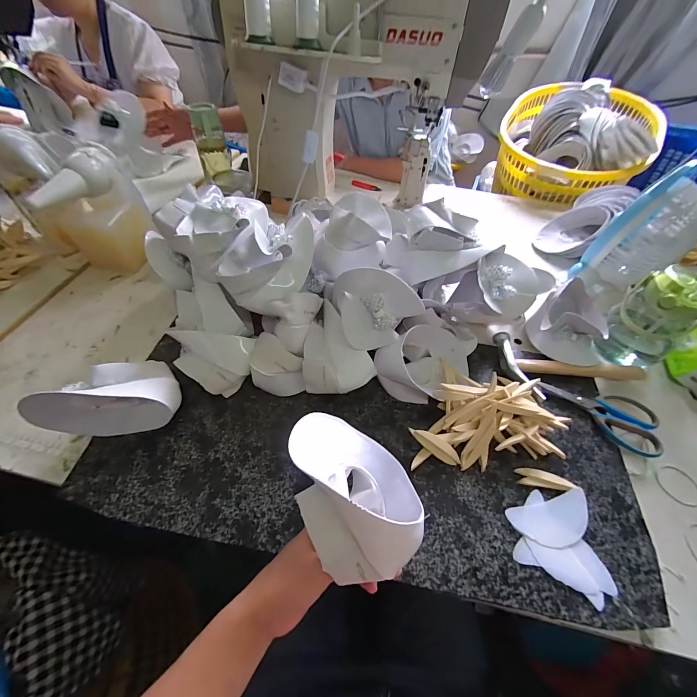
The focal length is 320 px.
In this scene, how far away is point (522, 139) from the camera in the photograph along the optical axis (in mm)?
1075

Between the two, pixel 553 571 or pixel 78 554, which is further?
pixel 78 554

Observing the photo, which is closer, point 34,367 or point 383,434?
point 383,434

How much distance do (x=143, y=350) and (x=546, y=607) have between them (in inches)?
26.97

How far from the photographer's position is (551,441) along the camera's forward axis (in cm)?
47.3

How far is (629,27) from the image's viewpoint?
54.42 inches

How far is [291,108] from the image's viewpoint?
758mm

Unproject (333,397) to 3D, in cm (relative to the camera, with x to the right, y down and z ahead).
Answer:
(-2.3, 7.6, 49.6)

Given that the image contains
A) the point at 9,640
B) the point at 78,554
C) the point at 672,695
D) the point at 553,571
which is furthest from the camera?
the point at 672,695

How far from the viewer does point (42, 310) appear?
592mm

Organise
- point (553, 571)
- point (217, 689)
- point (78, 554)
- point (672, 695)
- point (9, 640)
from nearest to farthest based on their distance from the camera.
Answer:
point (217, 689)
point (553, 571)
point (9, 640)
point (78, 554)
point (672, 695)

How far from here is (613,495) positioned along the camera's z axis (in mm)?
425

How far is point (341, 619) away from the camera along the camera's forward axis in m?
0.501

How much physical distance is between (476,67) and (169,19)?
2103mm

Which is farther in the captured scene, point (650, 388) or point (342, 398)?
point (650, 388)

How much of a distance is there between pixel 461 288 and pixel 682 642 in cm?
50.0

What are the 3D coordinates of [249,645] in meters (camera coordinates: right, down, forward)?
(-0.082, 0.247, 0.263)

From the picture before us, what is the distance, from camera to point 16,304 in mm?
591

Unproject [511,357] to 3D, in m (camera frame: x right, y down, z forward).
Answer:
(0.279, 0.015, 0.541)

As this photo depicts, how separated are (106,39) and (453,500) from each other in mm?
1613

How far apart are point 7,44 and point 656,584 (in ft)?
5.675

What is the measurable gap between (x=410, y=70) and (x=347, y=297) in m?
0.595

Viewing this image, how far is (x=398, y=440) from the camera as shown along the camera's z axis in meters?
0.463
